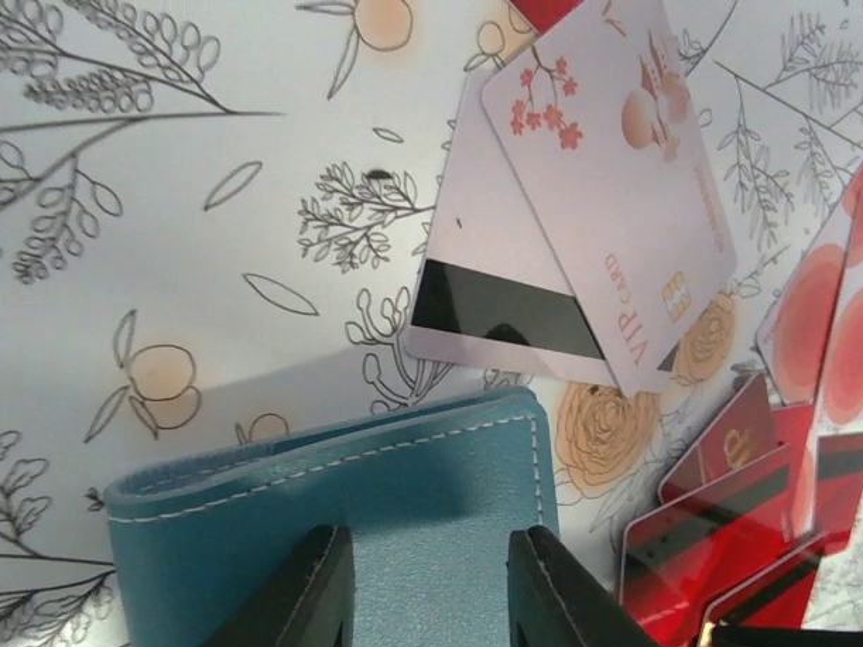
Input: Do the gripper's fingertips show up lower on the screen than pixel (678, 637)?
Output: no
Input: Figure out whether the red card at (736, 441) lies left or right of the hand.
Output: right
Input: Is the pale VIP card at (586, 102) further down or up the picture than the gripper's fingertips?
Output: up
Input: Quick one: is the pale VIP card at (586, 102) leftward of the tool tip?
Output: no
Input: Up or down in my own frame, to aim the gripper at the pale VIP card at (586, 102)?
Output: up
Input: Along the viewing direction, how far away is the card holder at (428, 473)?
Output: around 0.105 m
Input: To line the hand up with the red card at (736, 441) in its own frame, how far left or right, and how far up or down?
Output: right 0.094 m; down 0.036 m
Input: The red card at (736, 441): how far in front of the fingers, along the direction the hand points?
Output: around 0.085 m
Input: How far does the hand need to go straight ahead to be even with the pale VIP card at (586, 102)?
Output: around 0.063 m
